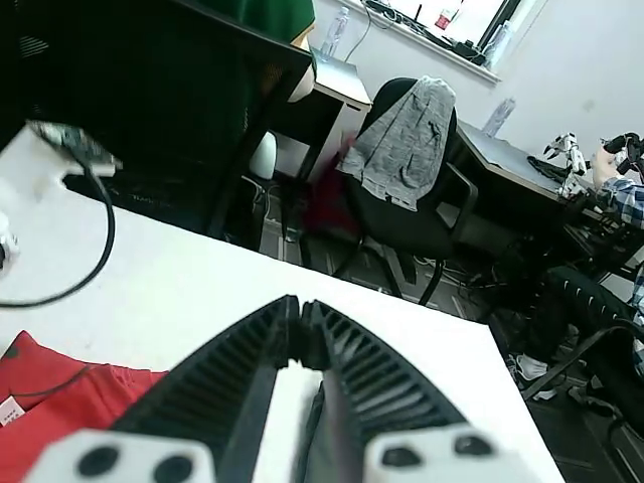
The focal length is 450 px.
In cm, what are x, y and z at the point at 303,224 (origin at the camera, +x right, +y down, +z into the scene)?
(-13.5, -8.1, 215.6)

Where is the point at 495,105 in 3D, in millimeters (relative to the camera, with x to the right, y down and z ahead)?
(855, -714, 2374)

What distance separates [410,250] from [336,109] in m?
0.688

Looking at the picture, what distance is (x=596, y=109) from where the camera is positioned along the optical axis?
7.903 ft

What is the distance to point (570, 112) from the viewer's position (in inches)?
95.16

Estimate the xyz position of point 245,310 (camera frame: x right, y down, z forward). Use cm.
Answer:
(-10.4, 8.3, 54.5)

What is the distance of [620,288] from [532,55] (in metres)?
1.189

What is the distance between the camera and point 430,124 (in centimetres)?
172.0

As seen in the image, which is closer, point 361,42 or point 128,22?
point 128,22

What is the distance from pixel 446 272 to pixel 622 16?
1.494 m

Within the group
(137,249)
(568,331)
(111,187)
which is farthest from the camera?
(568,331)

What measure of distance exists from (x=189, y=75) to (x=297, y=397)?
0.576 metres

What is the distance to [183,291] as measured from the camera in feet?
1.725

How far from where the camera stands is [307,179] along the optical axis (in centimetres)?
218.9

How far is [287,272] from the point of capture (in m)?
0.647

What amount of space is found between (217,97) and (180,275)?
1.291ft

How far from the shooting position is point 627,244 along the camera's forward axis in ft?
6.156

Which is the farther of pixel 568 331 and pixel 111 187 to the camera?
pixel 568 331

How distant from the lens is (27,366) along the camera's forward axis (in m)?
0.363

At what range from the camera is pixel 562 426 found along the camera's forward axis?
181.9 cm

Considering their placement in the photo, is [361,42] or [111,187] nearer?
[111,187]

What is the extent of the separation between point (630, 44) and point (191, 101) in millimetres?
2359

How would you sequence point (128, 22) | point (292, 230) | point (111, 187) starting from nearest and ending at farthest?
point (128, 22)
point (111, 187)
point (292, 230)
